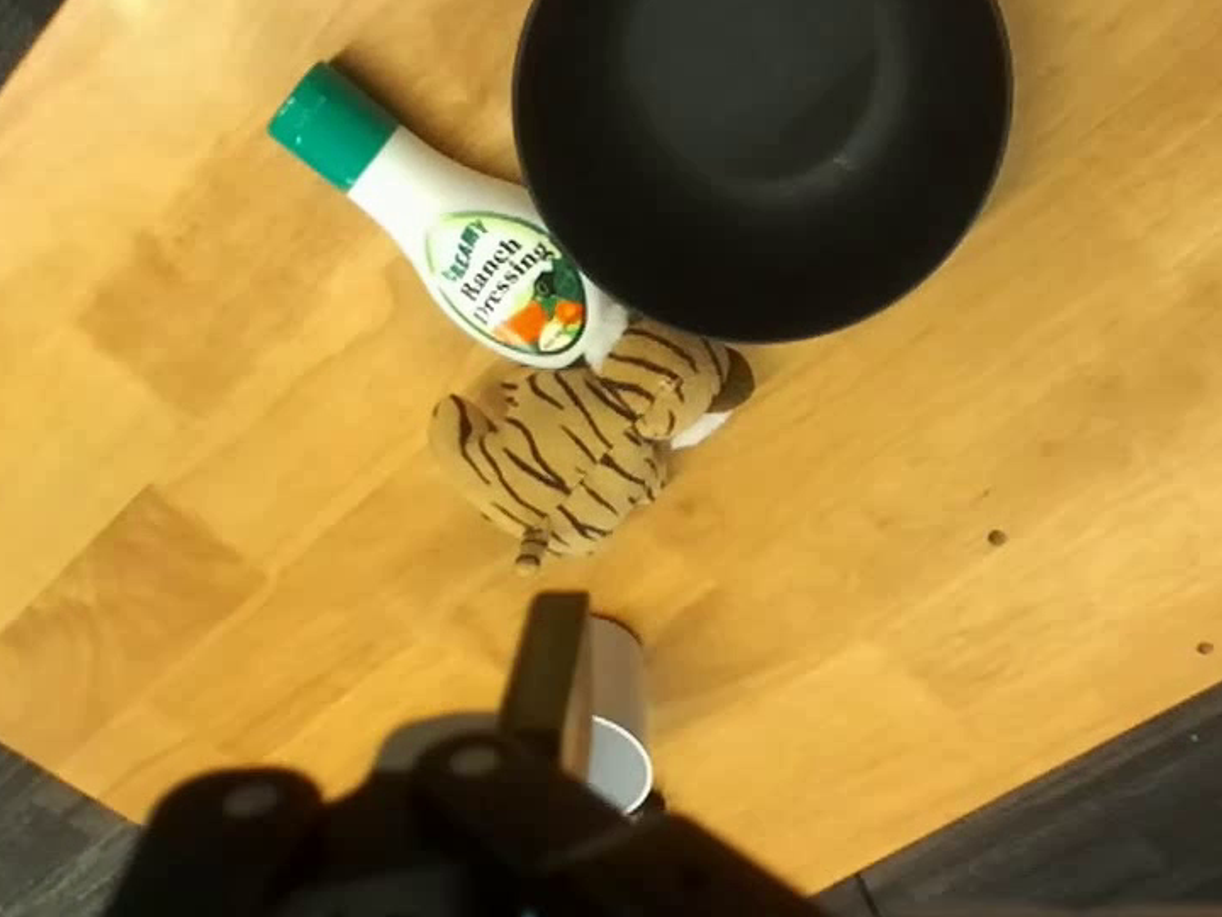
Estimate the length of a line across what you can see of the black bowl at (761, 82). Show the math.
True size ~ 17.3 cm
Opposite edges: (513, 115), (1012, 115)
Size in the image = 1012 - 513 = 499 px
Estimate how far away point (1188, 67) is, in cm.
47.2
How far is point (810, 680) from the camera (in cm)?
66.7
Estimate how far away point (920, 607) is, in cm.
63.3
